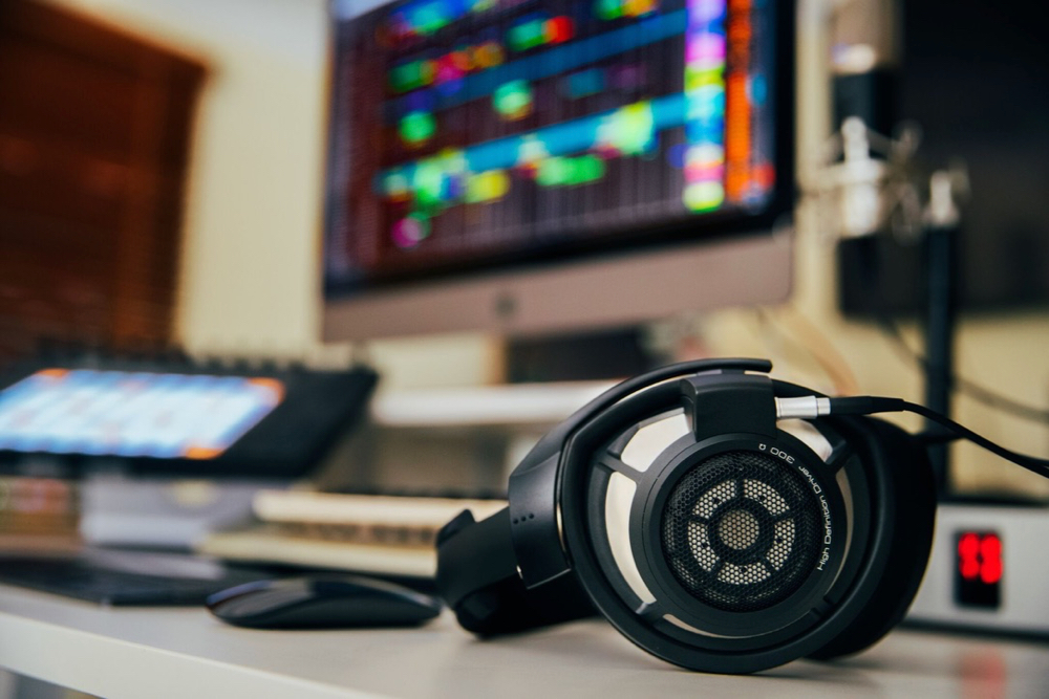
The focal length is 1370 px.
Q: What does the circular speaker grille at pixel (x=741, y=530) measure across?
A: Approx. 7 cm.
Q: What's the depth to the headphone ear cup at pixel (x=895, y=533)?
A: Approx. 60 cm.
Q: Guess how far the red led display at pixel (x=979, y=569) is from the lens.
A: Approx. 74 cm.
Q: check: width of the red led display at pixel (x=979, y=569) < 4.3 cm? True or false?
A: True.
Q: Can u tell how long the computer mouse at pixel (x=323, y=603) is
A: Approx. 12 cm.
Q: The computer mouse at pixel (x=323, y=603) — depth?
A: Approx. 67 cm.
